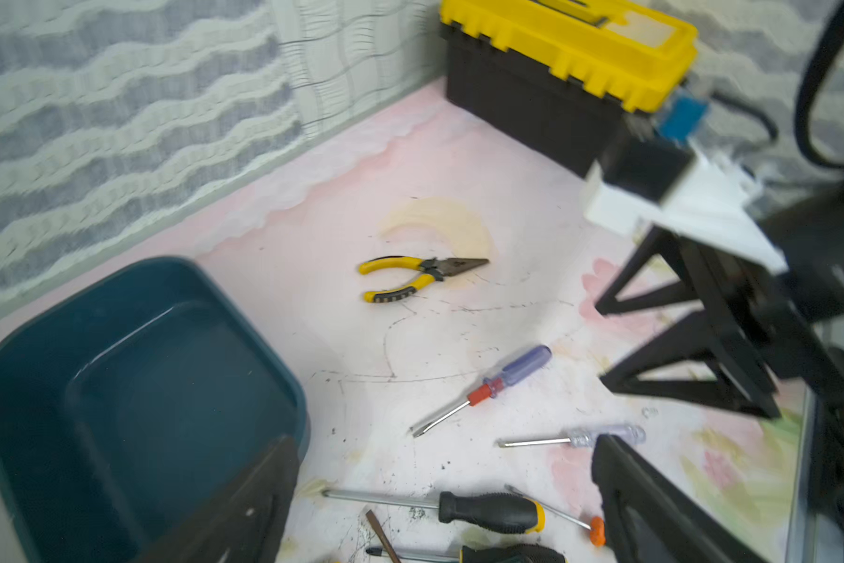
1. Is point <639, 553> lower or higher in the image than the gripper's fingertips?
Lower.
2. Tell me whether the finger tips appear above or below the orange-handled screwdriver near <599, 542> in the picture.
Above.
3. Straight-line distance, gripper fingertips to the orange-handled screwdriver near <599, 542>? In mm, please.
259 mm.
